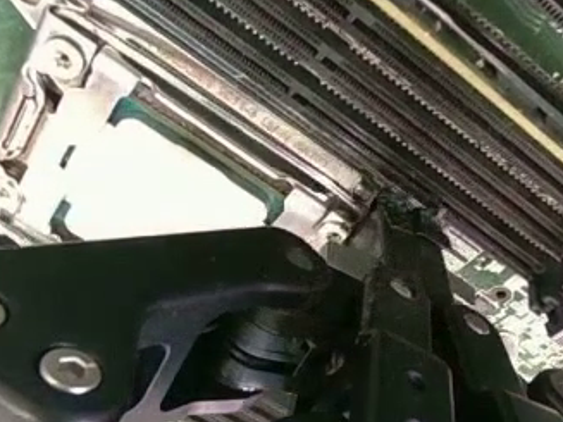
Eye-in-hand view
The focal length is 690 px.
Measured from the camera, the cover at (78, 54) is 5.7 inches away.
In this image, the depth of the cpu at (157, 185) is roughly 6.3 inches.
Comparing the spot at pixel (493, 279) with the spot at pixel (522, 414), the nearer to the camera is the spot at pixel (522, 414).
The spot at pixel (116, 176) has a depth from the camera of 6.4 inches.
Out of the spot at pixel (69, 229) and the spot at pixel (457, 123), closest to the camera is the spot at pixel (457, 123).
